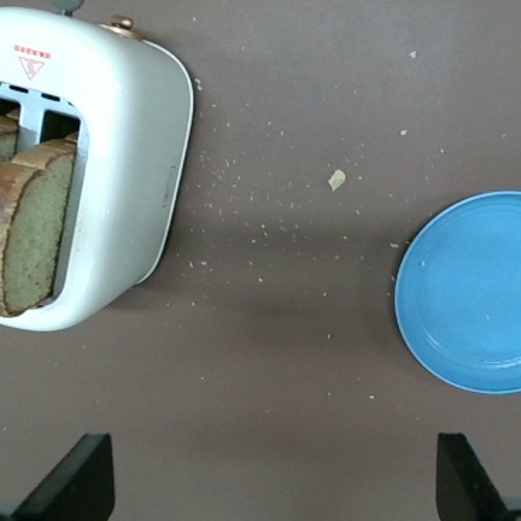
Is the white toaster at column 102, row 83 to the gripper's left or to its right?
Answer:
Going by the photo, left.
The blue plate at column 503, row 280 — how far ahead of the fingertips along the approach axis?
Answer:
36.2 cm.
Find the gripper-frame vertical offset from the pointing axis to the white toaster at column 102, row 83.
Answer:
The gripper should go 14.5 cm up.
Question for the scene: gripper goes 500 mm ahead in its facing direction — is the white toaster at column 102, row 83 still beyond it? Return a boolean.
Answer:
false
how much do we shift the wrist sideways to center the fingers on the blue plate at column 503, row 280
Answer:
Around 19.3 cm to the right.
